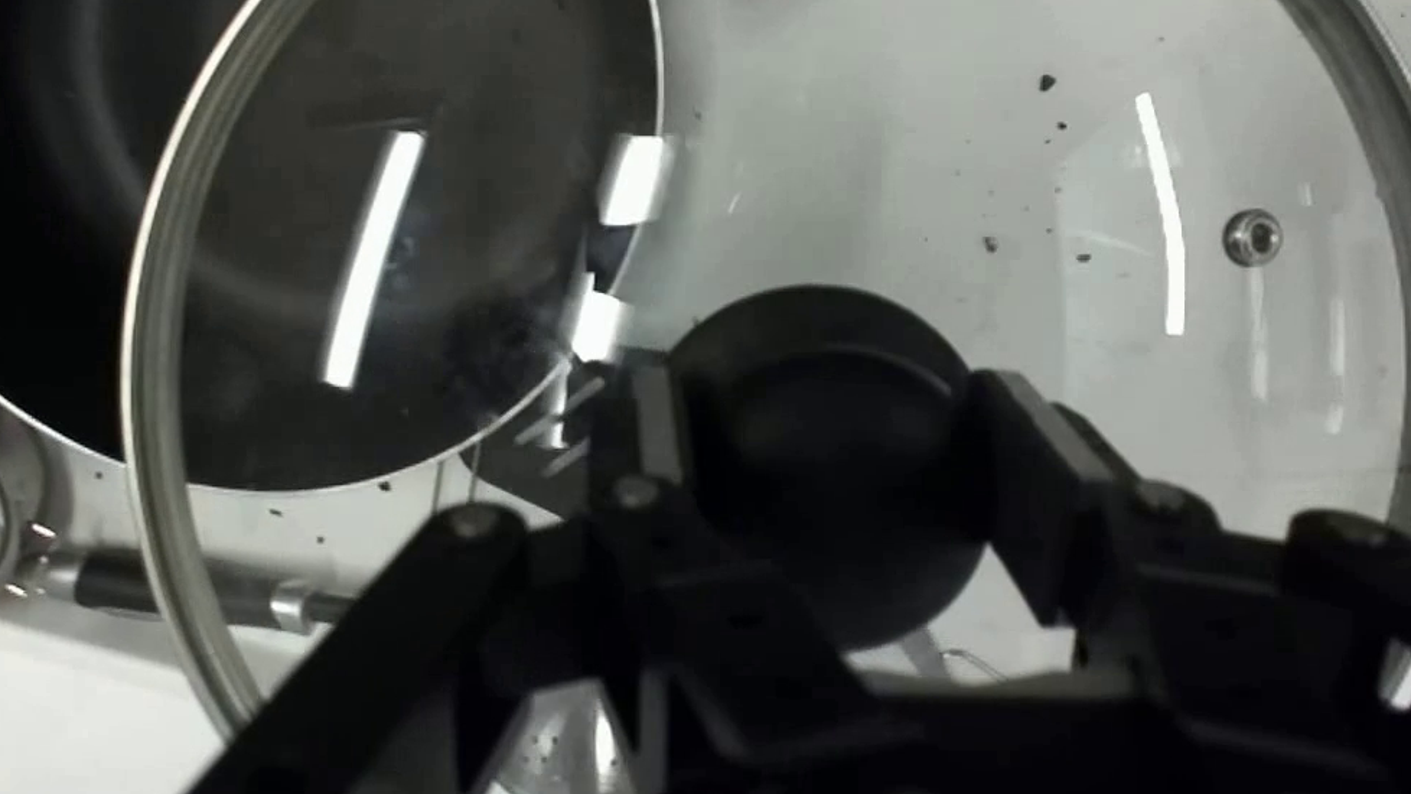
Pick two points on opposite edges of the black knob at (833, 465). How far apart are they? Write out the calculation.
Physical size ≈ 5.6 cm
Edge pixels: (810, 285), (858, 647)
Apparent size = √((858 − 810)² + (647 − 285)²) = 365 px
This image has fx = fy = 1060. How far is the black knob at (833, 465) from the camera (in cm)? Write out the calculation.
Depth = focal length × physical size / apparent size = 1060 × 5.6 / 365 = 16.3 cm
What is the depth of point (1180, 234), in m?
0.403
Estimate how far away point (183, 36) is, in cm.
41.0
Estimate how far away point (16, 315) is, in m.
0.362
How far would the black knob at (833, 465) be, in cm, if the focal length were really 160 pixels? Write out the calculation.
Depth = focal length × physical size / apparent size = 160 × 5.6 / 365 = 2.5 cm
